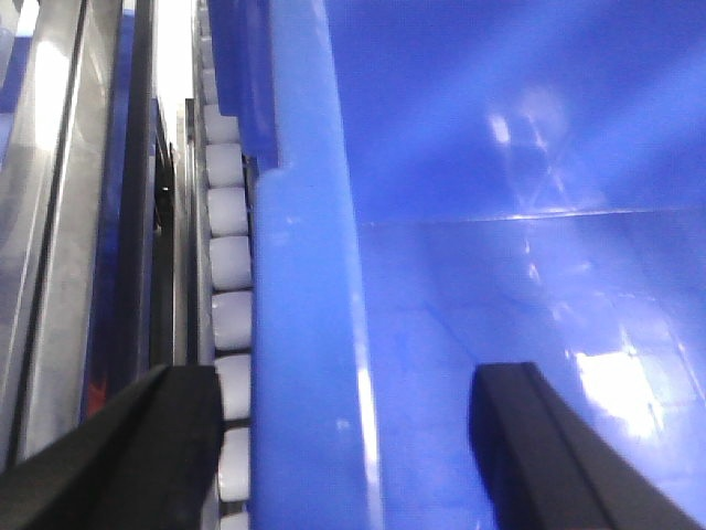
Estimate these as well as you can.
Question: How far does point (x=284, y=41) lie from the point of view of this shot in centimeters?
Answer: 16.3 cm.

Question: Could you estimate how far point (x=704, y=301) is from the camera in centimeters?
Answer: 31.0 cm.

Question: Does the camera see point (x=143, y=115) from a shorter distance than point (x=595, y=377)?
Answer: No.

Question: Tell me the distance from the viewpoint to point (x=313, y=64). [centimeters]
Answer: 15.8 cm.

Question: Depth to point (x=551, y=229), please. [centimeters]
Answer: 32.9 cm.

Question: Report the depth value at point (x=226, y=268). [centimeters]
Answer: 30.2 cm.

